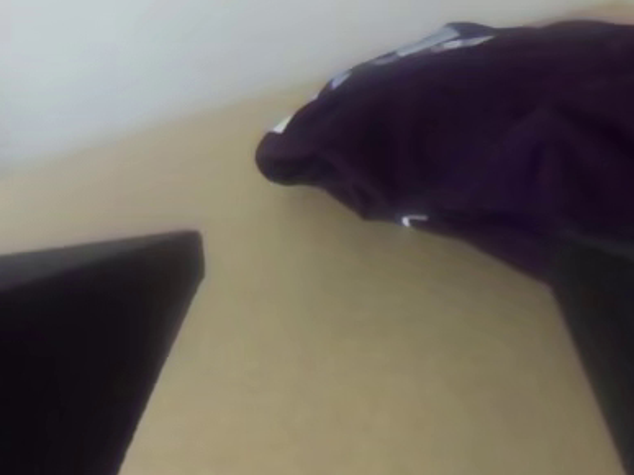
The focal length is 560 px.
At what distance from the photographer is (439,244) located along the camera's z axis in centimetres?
29.8

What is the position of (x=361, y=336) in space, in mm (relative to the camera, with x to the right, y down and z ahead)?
(20, 48, 266)

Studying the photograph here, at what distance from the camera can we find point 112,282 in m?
0.081

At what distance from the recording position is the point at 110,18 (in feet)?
2.223

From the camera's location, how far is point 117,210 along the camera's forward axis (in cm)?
45.8

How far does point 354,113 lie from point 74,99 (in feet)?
1.939

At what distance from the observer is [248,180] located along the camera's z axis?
16.77 inches

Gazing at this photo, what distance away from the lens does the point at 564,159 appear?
0.666 feet

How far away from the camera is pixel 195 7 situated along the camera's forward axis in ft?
2.185

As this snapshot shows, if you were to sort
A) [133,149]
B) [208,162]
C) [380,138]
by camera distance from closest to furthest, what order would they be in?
[380,138]
[208,162]
[133,149]

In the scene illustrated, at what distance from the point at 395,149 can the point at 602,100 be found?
11.7 cm

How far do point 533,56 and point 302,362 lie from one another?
215mm

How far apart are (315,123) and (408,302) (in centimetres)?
11.6

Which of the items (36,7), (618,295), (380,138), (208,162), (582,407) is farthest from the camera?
(36,7)

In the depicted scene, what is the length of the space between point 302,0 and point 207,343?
506 millimetres

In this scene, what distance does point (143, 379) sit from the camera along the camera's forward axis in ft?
0.304

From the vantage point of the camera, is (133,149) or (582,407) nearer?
(582,407)

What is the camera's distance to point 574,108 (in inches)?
8.17

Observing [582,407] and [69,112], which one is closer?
[582,407]

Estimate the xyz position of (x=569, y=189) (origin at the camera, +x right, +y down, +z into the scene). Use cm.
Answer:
(9.7, -1.6, 20.3)

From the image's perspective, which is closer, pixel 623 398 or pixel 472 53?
pixel 623 398

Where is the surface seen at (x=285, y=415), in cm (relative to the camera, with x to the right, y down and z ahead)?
(-1.5, 8.0, 24.3)

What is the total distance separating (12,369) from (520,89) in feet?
0.943
